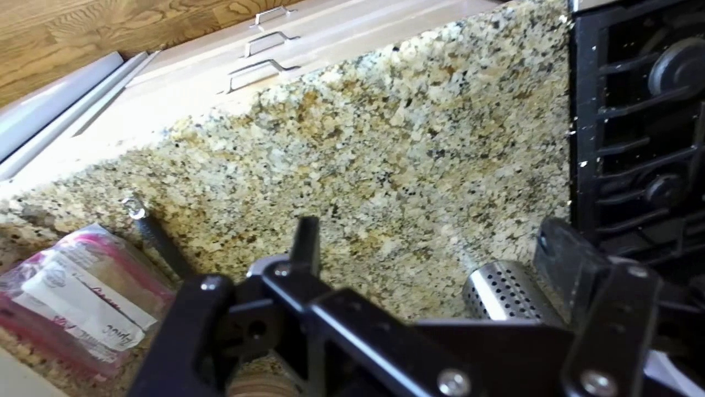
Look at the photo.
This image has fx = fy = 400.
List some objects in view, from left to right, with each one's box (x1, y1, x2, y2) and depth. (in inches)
clear plastic bag: [0, 224, 174, 380]; 19.7 in
white drawer cabinet: [83, 0, 499, 139]; 28.9 in
black handled utensil: [122, 197, 197, 280]; 20.9 in
perforated metal cylinder: [463, 261, 564, 327]; 25.1 in
black gas stove: [570, 0, 705, 276]; 21.7 in

